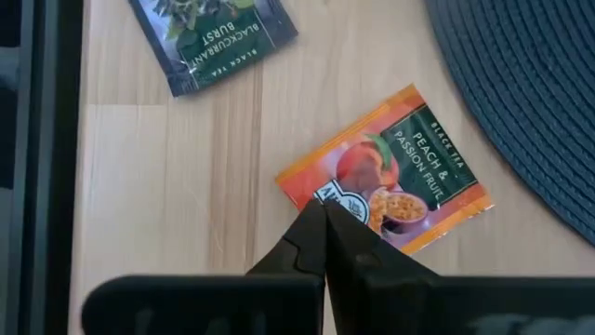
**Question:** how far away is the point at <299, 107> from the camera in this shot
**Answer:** 14.3 centimetres

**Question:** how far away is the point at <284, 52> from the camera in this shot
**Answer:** 14.4 centimetres

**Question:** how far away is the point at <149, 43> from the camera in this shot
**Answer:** 14.9 centimetres

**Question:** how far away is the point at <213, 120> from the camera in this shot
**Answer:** 14.6 centimetres

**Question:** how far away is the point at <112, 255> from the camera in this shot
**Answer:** 14.8 centimetres

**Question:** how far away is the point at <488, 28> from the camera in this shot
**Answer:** 13.8 centimetres

